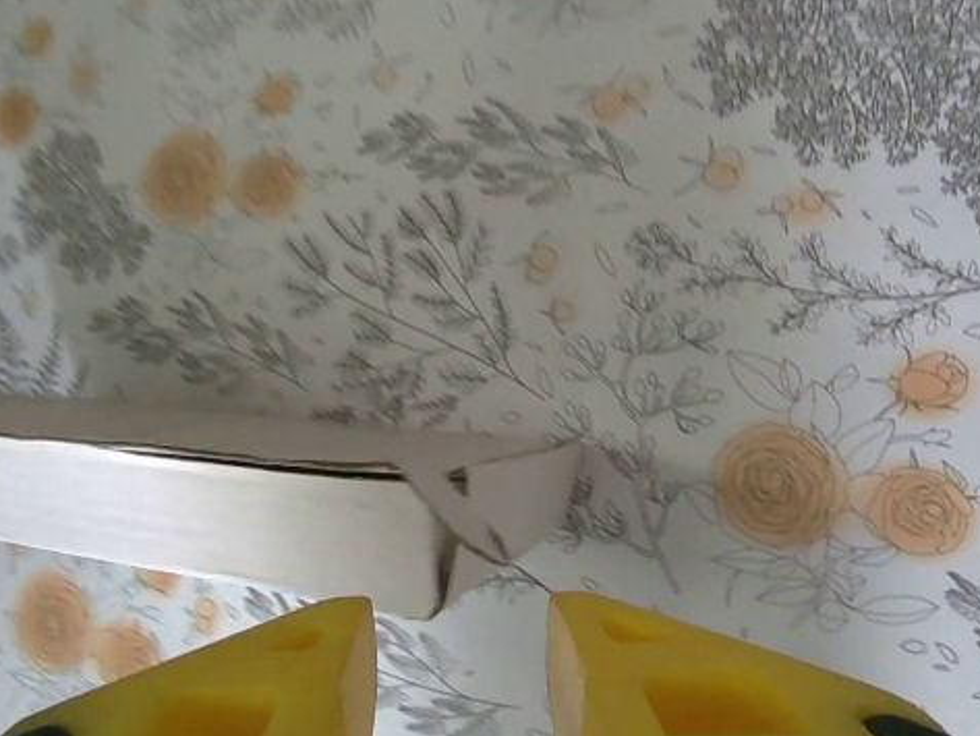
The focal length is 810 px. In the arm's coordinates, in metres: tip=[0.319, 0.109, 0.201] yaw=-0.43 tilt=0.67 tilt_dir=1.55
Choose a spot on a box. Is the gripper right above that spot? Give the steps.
Box: pixel (318, 511)
Spot straight below the gripper: (629, 519)
Gap right in the picture ≈ -0.045 m
Gap up in the picture ≈ 0.011 m
Picture right, in the arm's axes = (cos(yaw), sin(yaw)) = (cos(-0.43), sin(-0.43)) = (0.909, -0.417)
Picture up, in the arm's axes = (-sin(yaw), cos(yaw)) = (0.417, 0.909)
Move = gap right × picture right + gap up × picture up = -0.045 × (0.909, -0.417) + 0.011 × (0.417, 0.909) = (-0.036, 0.029) m
Target = tip + move = (0.319, 0.109) + (-0.036, 0.029) = (0.283, 0.138) m
Length of the move = √((-0.036)² + 0.029²) = 0.046 m
Lined up (within 0.02 m)? 0.046 ≥ 0.02, so no
